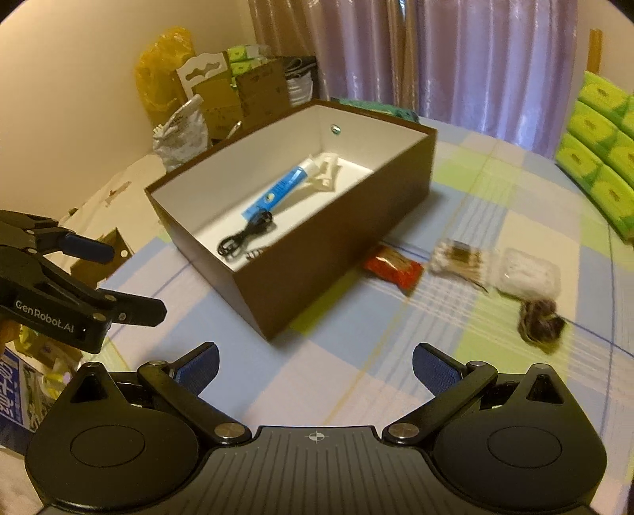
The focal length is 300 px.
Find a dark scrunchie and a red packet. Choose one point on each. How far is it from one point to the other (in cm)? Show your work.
Dark scrunchie: pixel (540, 325), depth ≈ 24.0 cm
Red packet: pixel (394, 266), depth ≈ 32.4 cm
Offset across the image ≈ 16.2 cm
Depth offset = 32.4 − 24.0 = 8.4 cm
Straight-line distance = √(offset across the image² + depth offset²) = √(16.2² + 8.4²) = 18.2 cm
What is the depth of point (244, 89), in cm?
103.6
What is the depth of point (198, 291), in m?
0.364
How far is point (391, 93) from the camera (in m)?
1.274
